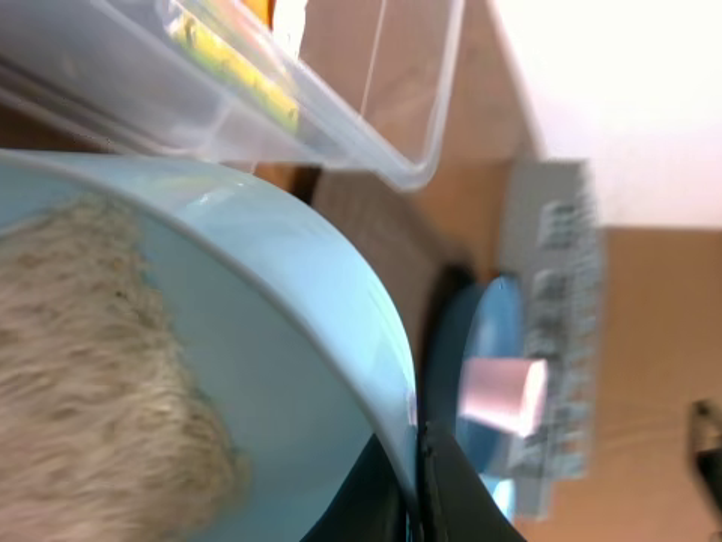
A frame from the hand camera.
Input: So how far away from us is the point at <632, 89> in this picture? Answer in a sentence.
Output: The point at <632, 89> has a depth from the camera of 65.0 centimeters.
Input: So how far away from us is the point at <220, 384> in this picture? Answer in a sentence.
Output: The point at <220, 384> has a depth from the camera of 14.6 centimeters.
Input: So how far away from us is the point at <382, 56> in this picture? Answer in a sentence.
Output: The point at <382, 56> has a depth from the camera of 21.6 centimeters.
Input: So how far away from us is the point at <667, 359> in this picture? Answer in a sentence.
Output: The point at <667, 359> has a depth from the camera of 99.8 centimeters.
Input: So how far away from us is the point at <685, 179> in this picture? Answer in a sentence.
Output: The point at <685, 179> has a depth from the camera of 84.7 centimeters.
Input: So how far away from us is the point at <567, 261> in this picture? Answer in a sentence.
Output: The point at <567, 261> has a depth from the camera of 60.7 centimeters.
